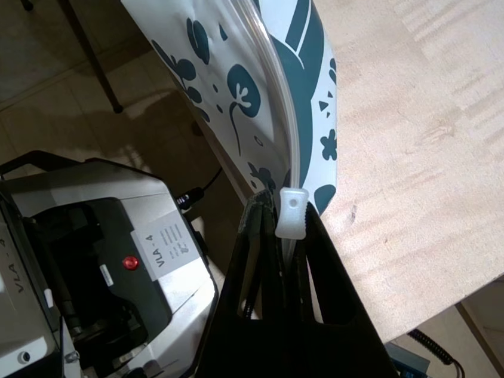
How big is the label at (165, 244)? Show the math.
Physical size ≈ 10.1 cm
Edges: (141, 257), (189, 232)
Apparent size = √((189 - 141)² + (257 - 232)²) = 54 px
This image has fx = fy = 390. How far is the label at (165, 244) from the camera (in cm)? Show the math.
Distance = focal length · physical size / apparent size = 390 · 10.1 / 54 = 72.9 cm
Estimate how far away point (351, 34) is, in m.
0.234
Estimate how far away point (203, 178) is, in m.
1.008
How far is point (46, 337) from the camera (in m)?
0.385
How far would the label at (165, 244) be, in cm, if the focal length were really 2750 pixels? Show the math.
Distance = focal length · physical size / apparent size = 2750 · 10.1 / 54 = 514.4 cm
